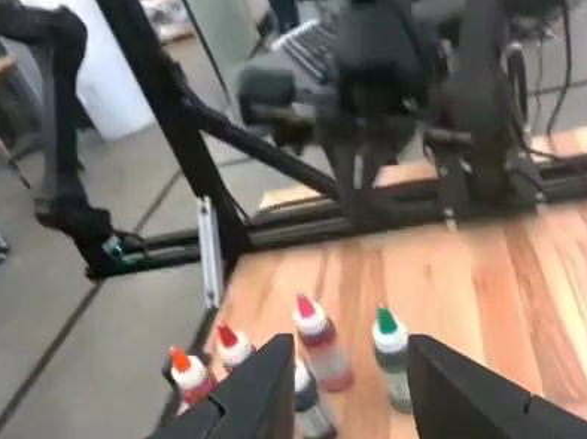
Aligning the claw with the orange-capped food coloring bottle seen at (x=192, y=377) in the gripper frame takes 11.0cm to the left and 18.2cm down.
